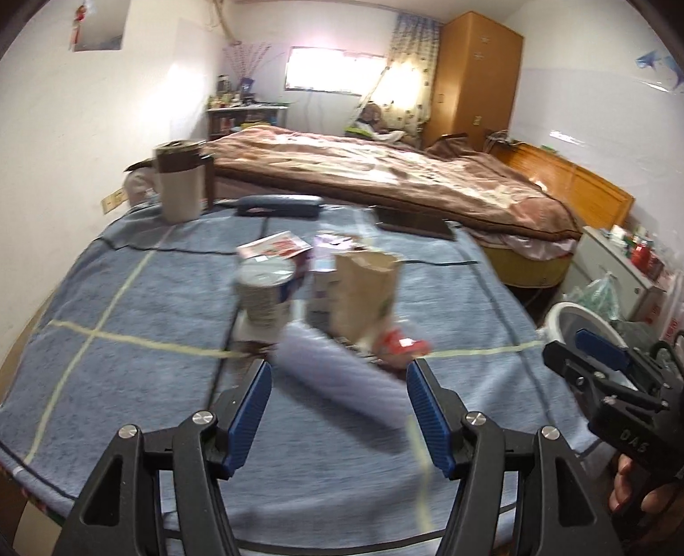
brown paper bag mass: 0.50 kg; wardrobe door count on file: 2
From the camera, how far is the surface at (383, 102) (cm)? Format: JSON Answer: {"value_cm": 236.8}
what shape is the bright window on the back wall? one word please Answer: rectangular
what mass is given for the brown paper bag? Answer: the brown paper bag's mass is given as 0.50 kg.
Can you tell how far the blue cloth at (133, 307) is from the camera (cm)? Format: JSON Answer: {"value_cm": 23.0}
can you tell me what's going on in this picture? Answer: black gripper jaws reach over a blue cloth-covered surface with a few packages and a pale roll on it, in a room with a bed and a tall wooden wardrobe behind.
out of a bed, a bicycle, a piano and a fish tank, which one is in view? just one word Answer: bed
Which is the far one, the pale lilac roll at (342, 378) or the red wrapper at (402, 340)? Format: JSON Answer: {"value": "red wrapper"}
